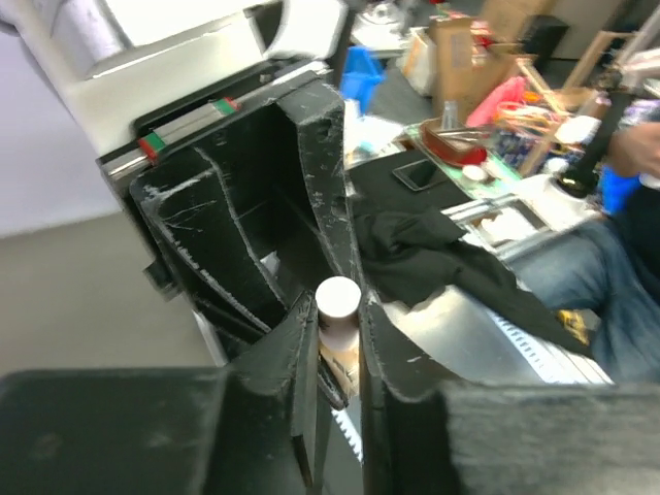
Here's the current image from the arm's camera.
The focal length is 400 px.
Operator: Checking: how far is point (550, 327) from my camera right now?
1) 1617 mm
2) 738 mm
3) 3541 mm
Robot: 2)
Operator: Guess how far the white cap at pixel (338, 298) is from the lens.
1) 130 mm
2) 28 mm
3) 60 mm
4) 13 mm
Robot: 1)
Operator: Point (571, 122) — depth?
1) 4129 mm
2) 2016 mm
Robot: 2)
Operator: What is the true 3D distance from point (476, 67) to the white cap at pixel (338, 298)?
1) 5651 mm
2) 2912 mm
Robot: 2)
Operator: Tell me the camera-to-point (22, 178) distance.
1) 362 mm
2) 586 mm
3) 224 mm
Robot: 2)
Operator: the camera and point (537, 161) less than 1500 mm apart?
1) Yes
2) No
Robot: 2)
